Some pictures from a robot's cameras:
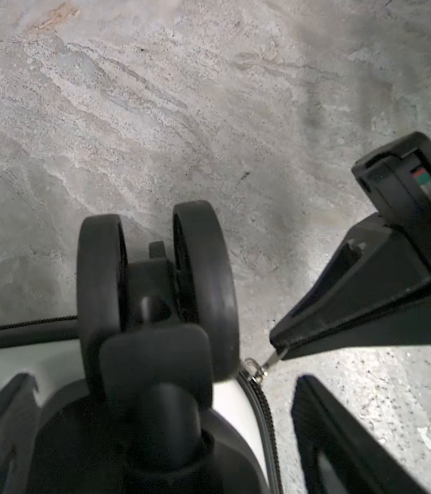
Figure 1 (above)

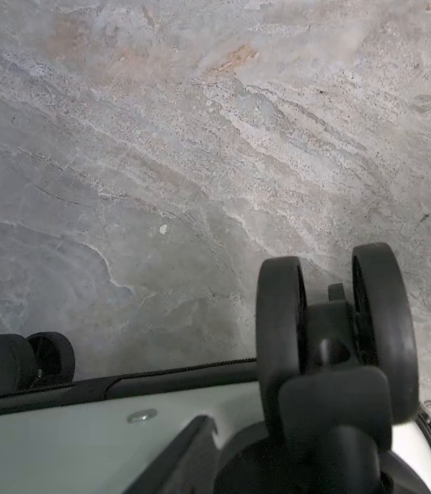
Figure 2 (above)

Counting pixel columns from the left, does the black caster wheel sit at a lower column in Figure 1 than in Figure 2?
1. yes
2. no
1.
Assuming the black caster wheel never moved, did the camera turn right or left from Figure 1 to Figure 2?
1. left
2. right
1.
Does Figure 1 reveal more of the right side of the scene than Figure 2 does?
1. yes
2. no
1.
